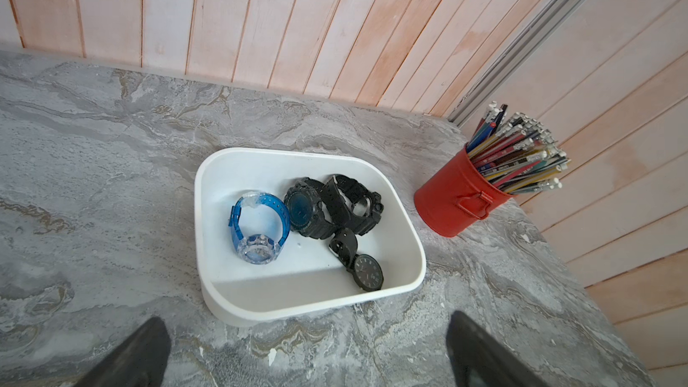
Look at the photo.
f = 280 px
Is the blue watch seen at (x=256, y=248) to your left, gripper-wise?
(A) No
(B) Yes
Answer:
(B) Yes
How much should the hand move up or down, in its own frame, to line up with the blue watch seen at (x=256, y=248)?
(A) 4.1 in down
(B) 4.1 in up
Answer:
(A) 4.1 in down
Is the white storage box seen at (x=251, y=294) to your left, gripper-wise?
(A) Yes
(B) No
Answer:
(A) Yes
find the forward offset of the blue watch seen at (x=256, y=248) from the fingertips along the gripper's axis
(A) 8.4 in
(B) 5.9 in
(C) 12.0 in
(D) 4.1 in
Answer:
(B) 5.9 in
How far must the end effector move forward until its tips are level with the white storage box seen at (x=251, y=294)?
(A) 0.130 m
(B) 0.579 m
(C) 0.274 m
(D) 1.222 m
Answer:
(A) 0.130 m
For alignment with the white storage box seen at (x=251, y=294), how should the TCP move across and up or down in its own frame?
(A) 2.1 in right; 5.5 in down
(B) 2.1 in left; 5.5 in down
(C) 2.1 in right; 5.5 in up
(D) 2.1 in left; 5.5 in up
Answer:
(B) 2.1 in left; 5.5 in down
